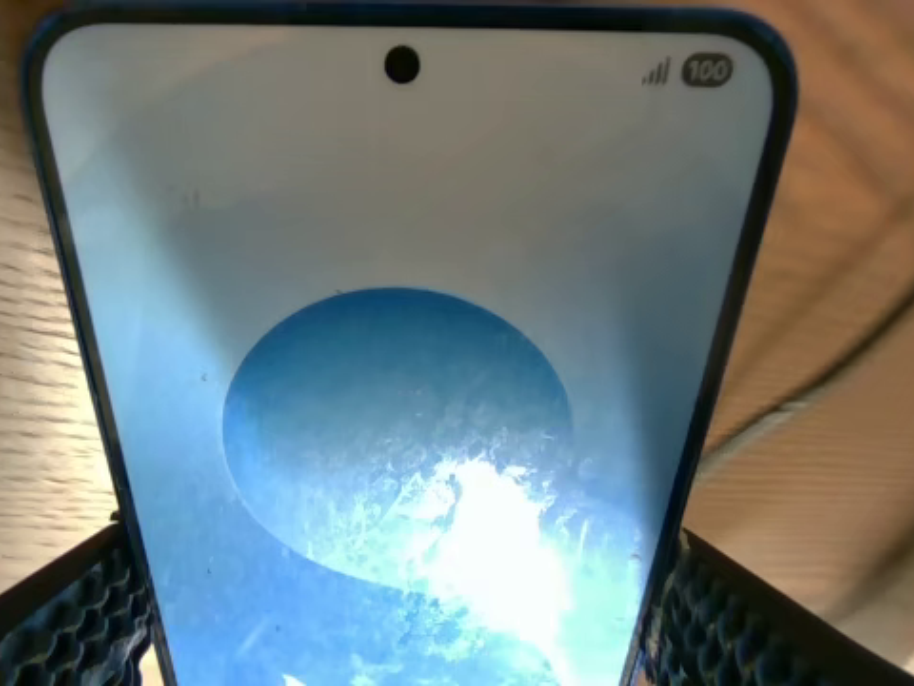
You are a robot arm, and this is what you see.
### As the gripper's camera sees it, which way, up or down, to aim at the phone @ (x=408, y=208)?
up

